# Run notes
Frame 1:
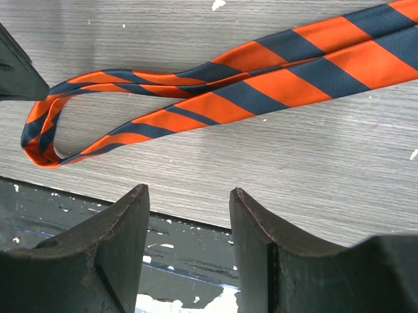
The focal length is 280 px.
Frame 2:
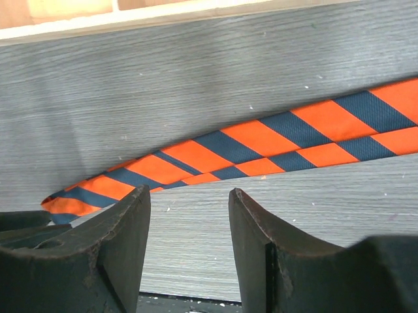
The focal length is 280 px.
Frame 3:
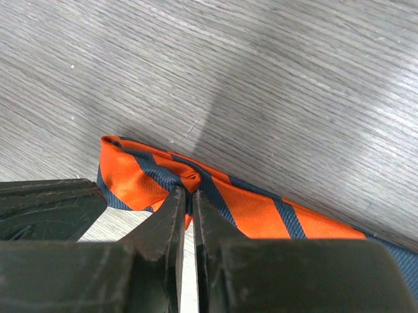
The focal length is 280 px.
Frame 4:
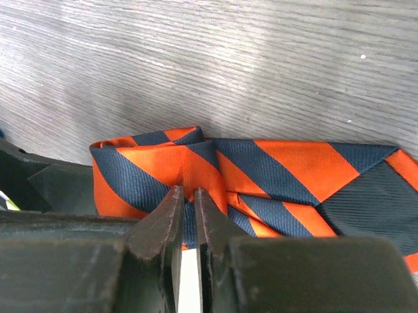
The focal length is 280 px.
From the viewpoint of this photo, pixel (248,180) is 15.0 centimetres away.
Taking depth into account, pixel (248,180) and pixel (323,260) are 11.7 centimetres apart.
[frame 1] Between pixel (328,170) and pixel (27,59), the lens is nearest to pixel (27,59).
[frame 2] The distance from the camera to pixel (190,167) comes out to 25.3 centimetres.
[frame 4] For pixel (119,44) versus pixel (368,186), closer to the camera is pixel (368,186).
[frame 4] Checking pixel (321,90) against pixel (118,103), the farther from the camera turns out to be pixel (118,103).
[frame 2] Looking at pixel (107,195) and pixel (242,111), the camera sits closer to pixel (242,111).
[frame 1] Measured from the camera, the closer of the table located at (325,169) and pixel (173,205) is the table located at (325,169).
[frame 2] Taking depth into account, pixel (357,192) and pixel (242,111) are 11.9 centimetres apart.
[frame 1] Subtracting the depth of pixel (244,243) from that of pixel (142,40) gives 13.3 centimetres.
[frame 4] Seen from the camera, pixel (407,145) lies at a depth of 11.5 centimetres.
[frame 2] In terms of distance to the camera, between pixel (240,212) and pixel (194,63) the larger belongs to pixel (194,63).
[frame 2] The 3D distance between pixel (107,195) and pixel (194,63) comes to 15.3 centimetres.
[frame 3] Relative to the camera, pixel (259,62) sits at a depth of 12.0 centimetres.
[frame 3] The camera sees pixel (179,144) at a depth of 14.8 centimetres.
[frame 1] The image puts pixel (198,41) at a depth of 22.8 centimetres.
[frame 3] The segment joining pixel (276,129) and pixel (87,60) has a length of 10.2 centimetres.
